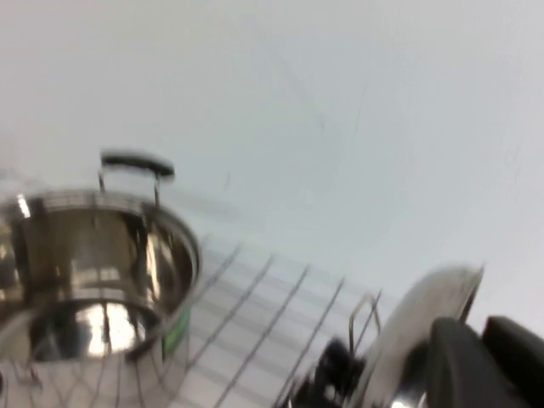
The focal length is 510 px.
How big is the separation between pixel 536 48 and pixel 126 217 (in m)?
0.404

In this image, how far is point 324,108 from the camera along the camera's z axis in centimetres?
53.0

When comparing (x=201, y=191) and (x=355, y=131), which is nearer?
(x=355, y=131)

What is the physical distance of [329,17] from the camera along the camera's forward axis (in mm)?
478

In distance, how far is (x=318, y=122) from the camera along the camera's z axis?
0.542 meters

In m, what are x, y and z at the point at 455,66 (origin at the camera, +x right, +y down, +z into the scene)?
(0.162, -0.130, 0.454)

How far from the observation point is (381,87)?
0.491 meters

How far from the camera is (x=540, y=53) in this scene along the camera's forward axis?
0.421 m

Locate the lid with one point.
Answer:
[416, 323]

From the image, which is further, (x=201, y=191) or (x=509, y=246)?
(x=201, y=191)

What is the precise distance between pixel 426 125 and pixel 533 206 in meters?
0.127

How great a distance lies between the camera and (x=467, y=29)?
1.423 feet

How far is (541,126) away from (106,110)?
1.626 ft

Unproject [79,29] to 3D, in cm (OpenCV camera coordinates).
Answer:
(-22.4, -21.8, 61.1)

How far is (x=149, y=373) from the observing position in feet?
1.372

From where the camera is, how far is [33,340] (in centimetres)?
52.1

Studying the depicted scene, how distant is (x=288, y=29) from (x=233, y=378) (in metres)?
0.356
